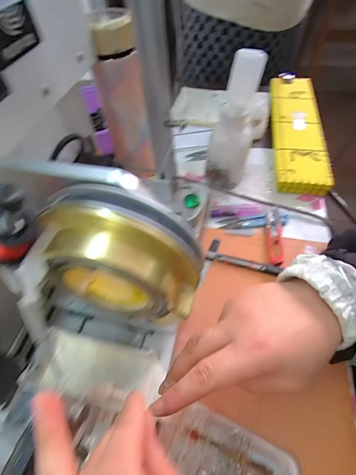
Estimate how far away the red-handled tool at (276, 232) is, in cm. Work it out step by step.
Opposite edges: (273, 207), (276, 265)
Physical size parallel to the image plane: about 8.3 cm
Size in the image = sqrt((276 - 273)^2 + (265 - 207)^2) = 58 px
Focal length: about 260 px
Distance = focal length * physical size / size in the image = 260 * 8.3 / 58 = 37.2 cm
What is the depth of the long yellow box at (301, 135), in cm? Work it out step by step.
Opposite edges: (292, 75), (306, 194)
Physical size parallel to the image plane: about 22.8 cm
Size in the image = sqrt((306 - 292)^2 + (194 - 75)^2) = 120 px
Distance = focal length * physical size / size in the image = 260 * 22.8 / 120 = 49.4 cm
